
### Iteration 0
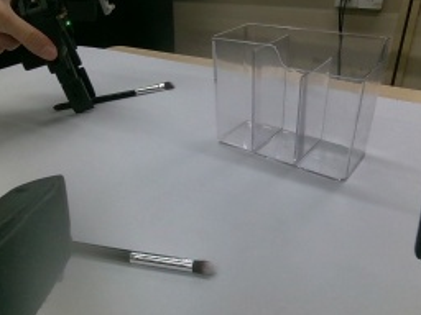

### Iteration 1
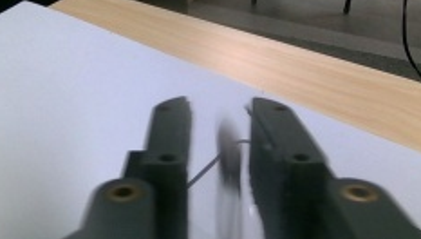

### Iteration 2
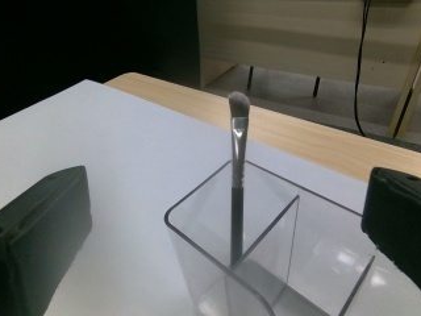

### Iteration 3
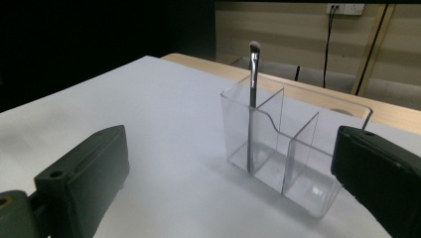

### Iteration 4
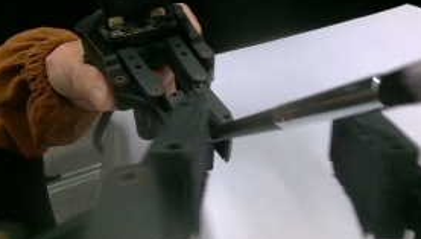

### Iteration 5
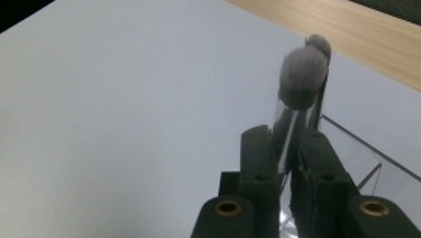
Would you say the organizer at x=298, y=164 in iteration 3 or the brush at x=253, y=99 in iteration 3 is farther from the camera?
The brush
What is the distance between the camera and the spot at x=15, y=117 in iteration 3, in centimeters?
Roughly 44.0 centimeters
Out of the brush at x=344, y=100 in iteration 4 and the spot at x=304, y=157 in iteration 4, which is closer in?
The brush at x=344, y=100 in iteration 4
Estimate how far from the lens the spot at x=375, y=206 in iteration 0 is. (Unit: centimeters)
Roughly 25.8 centimeters
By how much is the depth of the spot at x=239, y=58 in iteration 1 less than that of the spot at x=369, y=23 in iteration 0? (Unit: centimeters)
96.0 centimeters
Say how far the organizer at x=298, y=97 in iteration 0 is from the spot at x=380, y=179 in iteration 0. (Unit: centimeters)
Roughly 9.5 centimeters
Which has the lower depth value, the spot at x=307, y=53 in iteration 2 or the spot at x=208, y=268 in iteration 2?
The spot at x=208, y=268 in iteration 2
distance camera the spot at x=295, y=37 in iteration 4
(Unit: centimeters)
Roughly 50.0 centimeters
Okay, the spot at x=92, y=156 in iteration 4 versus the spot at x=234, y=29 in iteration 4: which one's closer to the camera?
The spot at x=234, y=29 in iteration 4
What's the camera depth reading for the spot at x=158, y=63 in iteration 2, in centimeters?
Roughly 112.8 centimeters
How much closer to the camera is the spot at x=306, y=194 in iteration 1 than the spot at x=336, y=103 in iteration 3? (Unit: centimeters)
12.3 centimeters
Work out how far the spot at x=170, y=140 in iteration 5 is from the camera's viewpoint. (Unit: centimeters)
Roughly 31.0 centimeters
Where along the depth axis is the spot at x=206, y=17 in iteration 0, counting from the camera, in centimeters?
Roughly 170.4 centimeters
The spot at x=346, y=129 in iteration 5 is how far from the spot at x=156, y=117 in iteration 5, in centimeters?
Roughly 17.5 centimeters
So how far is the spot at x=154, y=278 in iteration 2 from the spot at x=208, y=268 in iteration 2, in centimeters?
Roughly 11.1 centimeters
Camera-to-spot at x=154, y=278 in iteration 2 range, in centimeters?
Roughly 22.5 centimeters
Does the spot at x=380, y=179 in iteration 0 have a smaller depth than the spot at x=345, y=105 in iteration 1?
Yes
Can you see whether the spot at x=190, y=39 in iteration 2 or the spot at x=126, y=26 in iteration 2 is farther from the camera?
The spot at x=190, y=39 in iteration 2
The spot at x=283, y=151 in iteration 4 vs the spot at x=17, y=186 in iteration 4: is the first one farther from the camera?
No
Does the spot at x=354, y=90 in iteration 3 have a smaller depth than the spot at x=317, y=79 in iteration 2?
Yes
